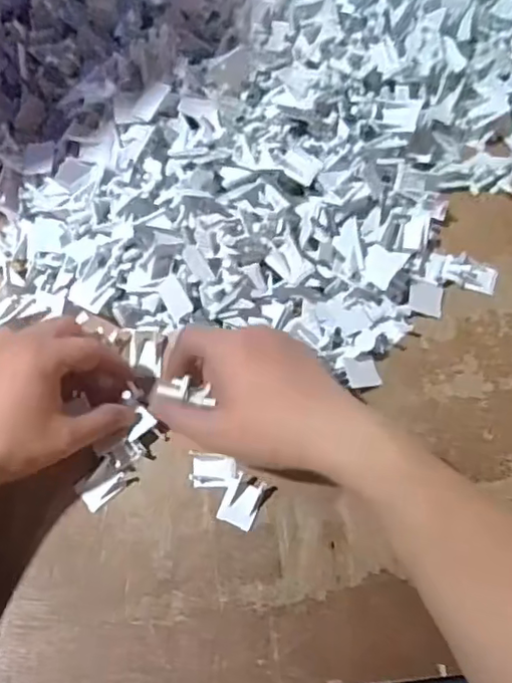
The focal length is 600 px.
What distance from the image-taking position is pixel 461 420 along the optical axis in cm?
43.6

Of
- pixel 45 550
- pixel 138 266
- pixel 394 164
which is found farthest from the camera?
pixel 394 164

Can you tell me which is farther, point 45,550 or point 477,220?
point 477,220

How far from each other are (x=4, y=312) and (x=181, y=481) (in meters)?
0.19

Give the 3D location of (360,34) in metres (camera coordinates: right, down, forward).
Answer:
(0.080, -0.239, 0.508)

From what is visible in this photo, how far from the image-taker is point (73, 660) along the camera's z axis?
34.9 cm

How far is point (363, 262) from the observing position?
46.2 cm

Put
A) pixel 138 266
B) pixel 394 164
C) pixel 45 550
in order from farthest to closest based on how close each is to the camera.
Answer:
1. pixel 394 164
2. pixel 138 266
3. pixel 45 550

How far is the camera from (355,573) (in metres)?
0.38

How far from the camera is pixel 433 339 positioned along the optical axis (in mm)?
462

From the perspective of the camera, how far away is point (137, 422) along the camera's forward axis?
41.1 cm

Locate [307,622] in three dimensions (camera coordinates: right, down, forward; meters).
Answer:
(0.031, 0.174, 0.365)

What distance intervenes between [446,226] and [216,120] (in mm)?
204

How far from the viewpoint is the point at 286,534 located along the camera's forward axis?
39.2 centimetres

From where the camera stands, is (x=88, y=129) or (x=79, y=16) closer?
(x=88, y=129)

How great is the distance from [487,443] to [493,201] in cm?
20.9

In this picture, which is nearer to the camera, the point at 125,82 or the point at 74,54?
the point at 125,82

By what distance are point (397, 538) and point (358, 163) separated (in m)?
0.28

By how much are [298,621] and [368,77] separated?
40.6 centimetres

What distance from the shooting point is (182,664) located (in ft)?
1.15

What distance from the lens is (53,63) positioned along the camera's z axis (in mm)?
510

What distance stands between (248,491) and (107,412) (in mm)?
108

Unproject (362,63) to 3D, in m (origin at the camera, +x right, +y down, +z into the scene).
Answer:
(0.080, -0.214, 0.501)
